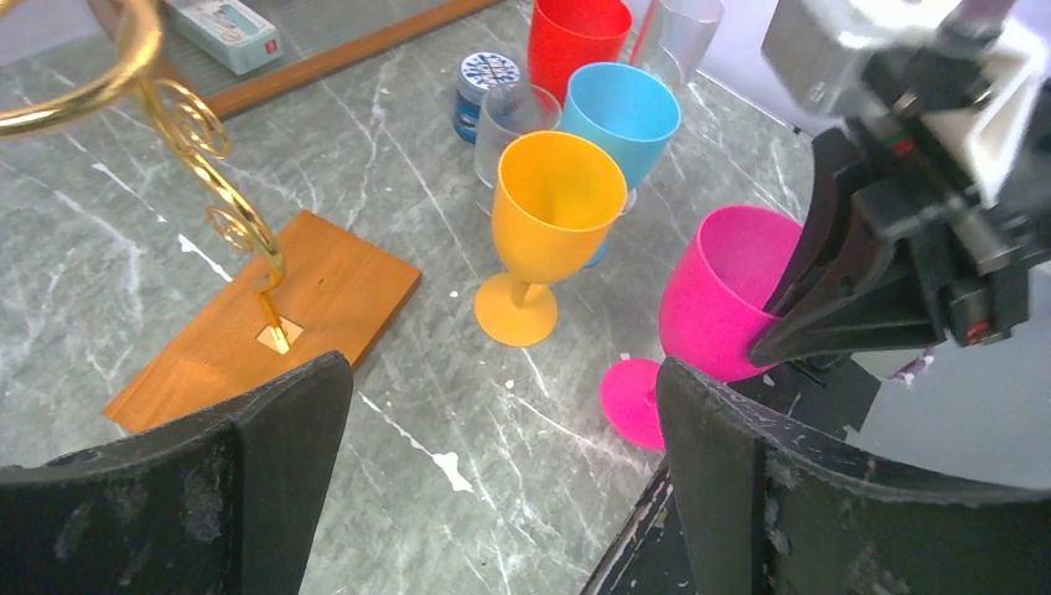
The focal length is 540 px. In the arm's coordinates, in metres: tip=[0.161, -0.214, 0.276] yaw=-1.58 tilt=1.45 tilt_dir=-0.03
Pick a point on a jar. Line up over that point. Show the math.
Jar: at (487, 68)
Where the gripper would land: (444, 524)
Error right in the image ≈ 0.002 m
Error up in the image ≈ 0.405 m
Image right, in the arm's axes = (cos(yaw), sin(yaw)) = (cos(-1.58), sin(-1.58)) = (-0.009, -1.000)
Image up, in the arm's axes = (-sin(yaw), cos(yaw)) = (1.000, -0.009)
Move = error right × image right + error up × image up = 0.002 × (-0.009, -1.000) + 0.405 × (1.000, -0.009) = (0.405, -0.006) m
Goal = tip + move = (0.161, -0.214) + (0.405, -0.006) = (0.566, -0.220) m
Distance to move = √(0.405² + (-0.006)²) = 0.405 m
Lined up before moving (within 0.02 m)? 0.405 ≥ 0.02, so no
